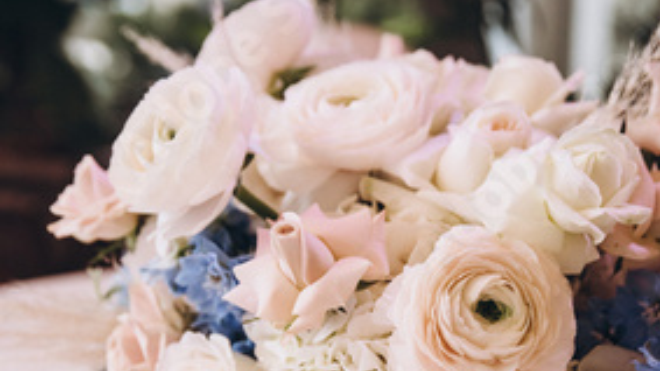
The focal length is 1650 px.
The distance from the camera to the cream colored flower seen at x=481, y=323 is 67.7 cm.
